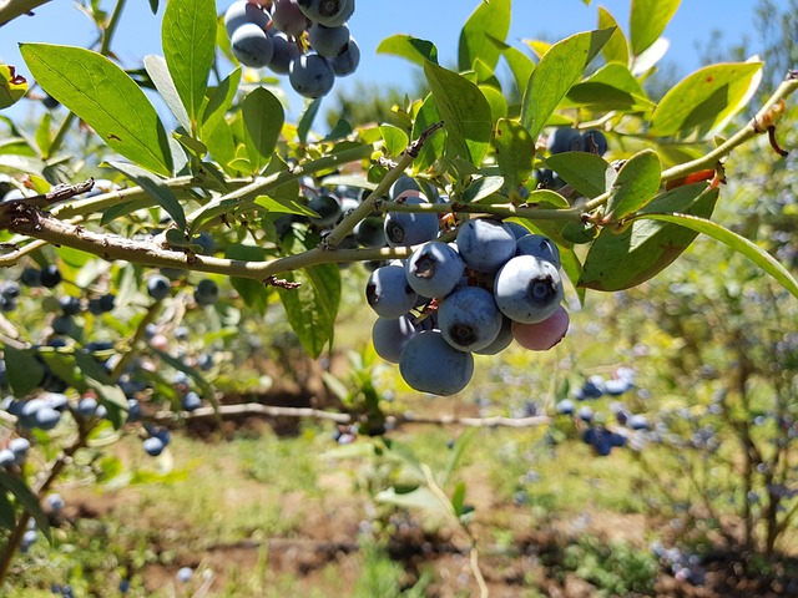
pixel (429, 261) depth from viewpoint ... 17.3cm.
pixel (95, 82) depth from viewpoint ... 19.6cm.
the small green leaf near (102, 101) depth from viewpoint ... 19.9cm.
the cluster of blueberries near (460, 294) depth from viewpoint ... 17.6cm.
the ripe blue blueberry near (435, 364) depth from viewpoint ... 18.5cm.
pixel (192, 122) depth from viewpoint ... 22.1cm.
